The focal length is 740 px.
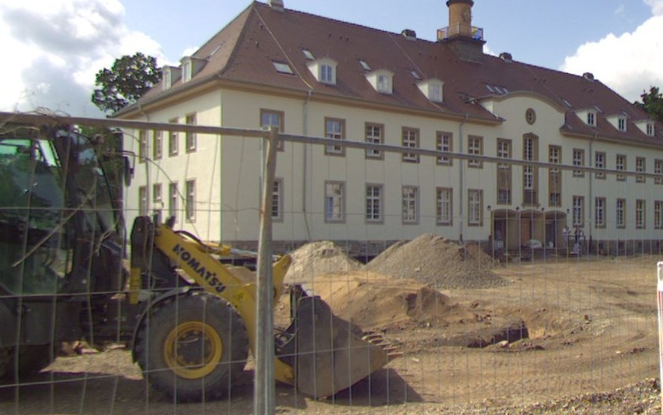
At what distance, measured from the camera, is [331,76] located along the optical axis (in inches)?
1820

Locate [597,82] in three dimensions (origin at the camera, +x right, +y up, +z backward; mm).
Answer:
(26349, 11924, -70172)

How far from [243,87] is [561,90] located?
33.4 metres

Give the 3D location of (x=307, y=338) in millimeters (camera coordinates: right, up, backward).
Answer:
(-204, -1176, -6983)

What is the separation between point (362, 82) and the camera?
4778 centimetres

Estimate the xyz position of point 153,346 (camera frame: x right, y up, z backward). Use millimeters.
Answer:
(-1565, -1203, -6903)

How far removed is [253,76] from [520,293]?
23.7m

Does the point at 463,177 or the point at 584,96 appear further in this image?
the point at 584,96

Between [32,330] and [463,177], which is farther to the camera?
[463,177]

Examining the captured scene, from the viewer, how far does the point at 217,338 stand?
23.2 feet

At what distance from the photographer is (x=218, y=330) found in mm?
7003

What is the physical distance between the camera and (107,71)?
252 ft

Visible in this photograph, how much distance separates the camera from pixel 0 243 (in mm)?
7115

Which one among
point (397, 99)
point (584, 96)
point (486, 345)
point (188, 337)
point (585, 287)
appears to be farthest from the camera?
point (584, 96)

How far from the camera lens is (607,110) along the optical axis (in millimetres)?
64487

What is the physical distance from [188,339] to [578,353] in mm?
5875

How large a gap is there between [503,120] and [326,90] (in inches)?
612

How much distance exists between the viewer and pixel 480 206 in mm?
51766

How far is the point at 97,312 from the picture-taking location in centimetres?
774

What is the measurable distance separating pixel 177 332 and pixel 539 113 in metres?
51.9

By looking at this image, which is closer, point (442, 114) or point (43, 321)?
point (43, 321)

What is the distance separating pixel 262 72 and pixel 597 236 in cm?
3171

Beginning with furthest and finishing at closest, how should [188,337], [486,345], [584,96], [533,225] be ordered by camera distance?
[584,96] → [533,225] → [486,345] → [188,337]
